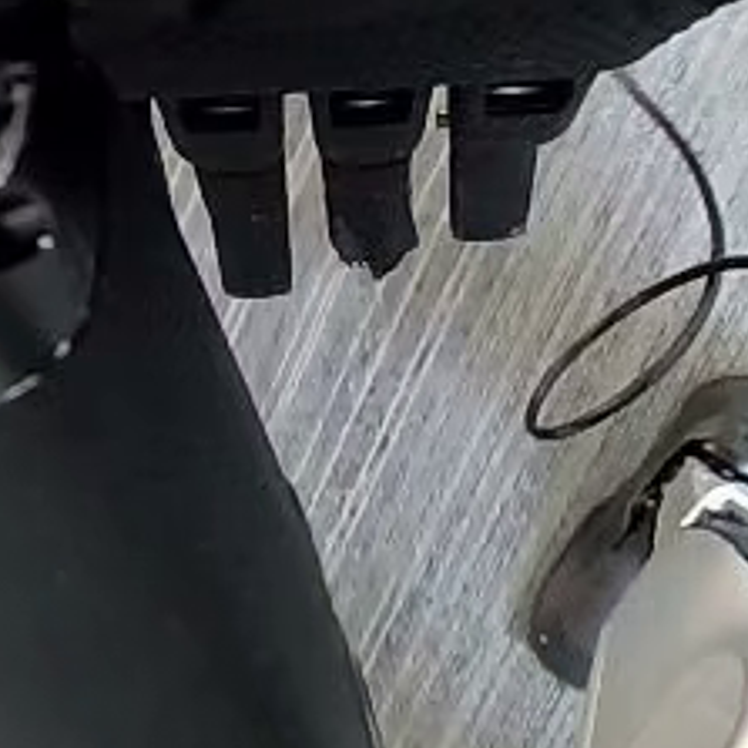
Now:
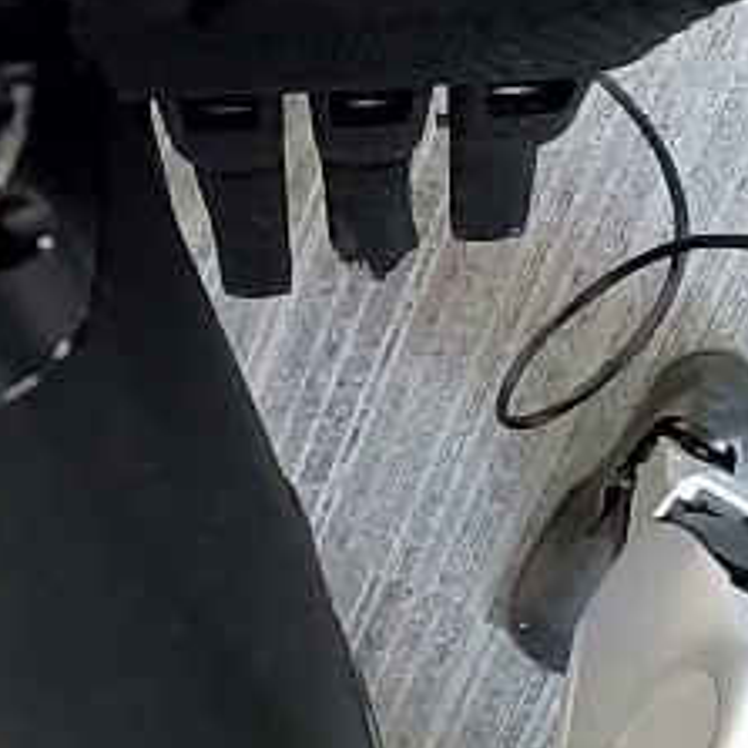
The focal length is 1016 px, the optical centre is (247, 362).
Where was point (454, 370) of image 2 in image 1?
[484, 383]
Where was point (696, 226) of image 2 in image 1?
[731, 250]
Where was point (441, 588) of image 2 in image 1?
[462, 598]
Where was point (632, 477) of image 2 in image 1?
[657, 497]
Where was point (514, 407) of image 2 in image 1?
[544, 419]
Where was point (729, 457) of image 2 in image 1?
out of view
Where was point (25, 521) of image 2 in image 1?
on the gripper
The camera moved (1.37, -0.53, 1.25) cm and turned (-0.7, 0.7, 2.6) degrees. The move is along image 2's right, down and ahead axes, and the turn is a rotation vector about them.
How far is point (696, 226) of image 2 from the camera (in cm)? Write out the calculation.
In image 1: (731, 250)
Lens distortion: small
Corrected for the turn = (731, 250) rotated by (0.7, -0.7, -2.6) degrees = (711, 217)
Disparity in x = 711 - 696 = 15 px
Pixels from centre = 711 - 247 = 464 px
Depth = (focal length * move right - pixels from centre * move ahead) / disparity = (1016 * 1.37 - 464 * 1.25) / 15 = (1391.92 - 580) / 15 = 811.92 / 15 = 54.1 cm
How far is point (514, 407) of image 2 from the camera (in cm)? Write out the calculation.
In image 1: (544, 419)
Lens distortion: small
Corrected for the turn = (544, 419) rotated by (0.7, -0.7, -2.6) degrees = (532, 393)
Disparity in x = 532 - 514 = 18 px
Pixels from centre = 532 - 247 = 285 px
Depth = (focal length * move right - pixels from centre * move ahead) / disparity = (1016 * 1.37 - 285 * 1.25) / 18 = (1391.92 - 356.25) / 18 = 1035.67 / 18 = 57.5 cm
